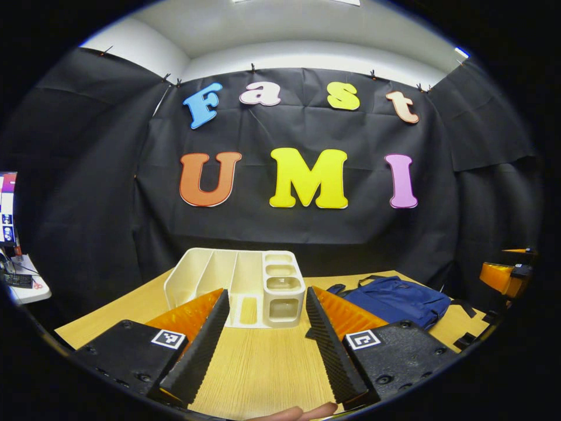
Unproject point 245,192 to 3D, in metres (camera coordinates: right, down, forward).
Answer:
(-0.151, -0.092, 0.794)

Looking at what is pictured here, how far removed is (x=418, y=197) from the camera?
0.702m

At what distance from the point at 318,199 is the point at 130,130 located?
104.5 cm

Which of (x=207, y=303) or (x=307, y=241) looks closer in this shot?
(x=207, y=303)

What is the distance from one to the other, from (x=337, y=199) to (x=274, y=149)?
373mm

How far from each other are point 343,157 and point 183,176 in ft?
2.472

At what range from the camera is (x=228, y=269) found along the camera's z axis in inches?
21.56

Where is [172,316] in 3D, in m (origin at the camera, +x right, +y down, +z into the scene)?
(-0.064, 0.073, 0.079)

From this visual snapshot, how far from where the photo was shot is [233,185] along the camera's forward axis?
794 mm

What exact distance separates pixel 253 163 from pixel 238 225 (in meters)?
0.323

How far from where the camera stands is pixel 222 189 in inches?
31.12

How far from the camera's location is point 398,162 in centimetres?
71.4

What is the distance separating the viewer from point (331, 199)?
77.6 centimetres

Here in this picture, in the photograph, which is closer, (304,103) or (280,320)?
(280,320)

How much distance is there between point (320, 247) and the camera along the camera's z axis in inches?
29.97

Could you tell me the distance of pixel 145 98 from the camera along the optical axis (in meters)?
0.656

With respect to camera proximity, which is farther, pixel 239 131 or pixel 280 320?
pixel 239 131

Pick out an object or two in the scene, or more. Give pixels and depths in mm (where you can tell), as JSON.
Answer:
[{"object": "schoolbag", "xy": [397, 297], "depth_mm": 399}, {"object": "table", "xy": [256, 368]}]
